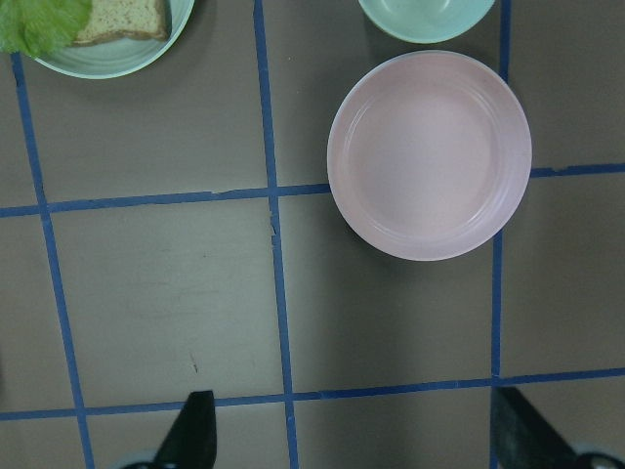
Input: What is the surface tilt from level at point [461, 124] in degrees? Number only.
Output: 5
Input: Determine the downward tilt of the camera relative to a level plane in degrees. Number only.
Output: 79
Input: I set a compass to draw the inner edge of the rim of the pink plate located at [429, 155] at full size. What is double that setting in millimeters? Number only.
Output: 193
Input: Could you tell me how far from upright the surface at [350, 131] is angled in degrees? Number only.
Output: 63
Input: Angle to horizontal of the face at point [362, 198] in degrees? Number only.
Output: 22
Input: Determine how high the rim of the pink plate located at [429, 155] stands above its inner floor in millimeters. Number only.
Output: 23
